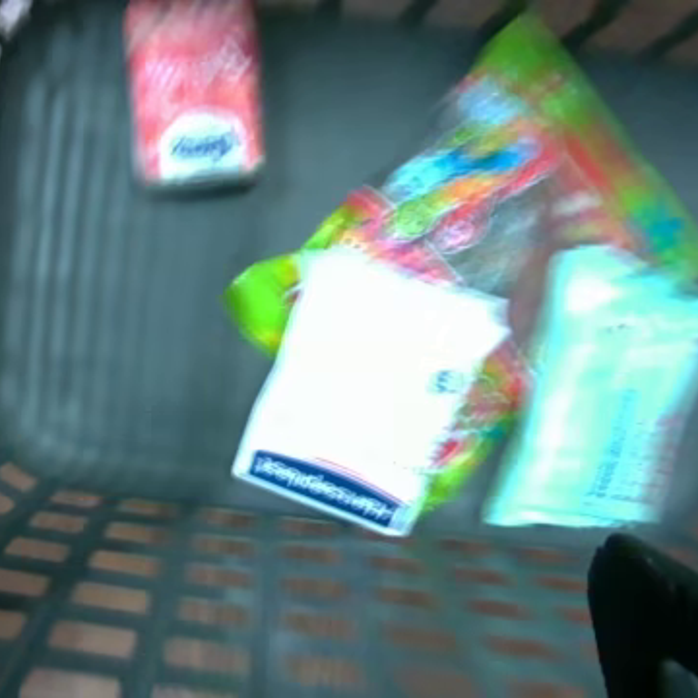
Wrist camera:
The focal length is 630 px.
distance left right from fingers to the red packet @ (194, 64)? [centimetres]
left: 3.2 cm
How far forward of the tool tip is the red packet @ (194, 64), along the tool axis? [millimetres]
about 214 mm
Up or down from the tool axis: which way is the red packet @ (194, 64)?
up
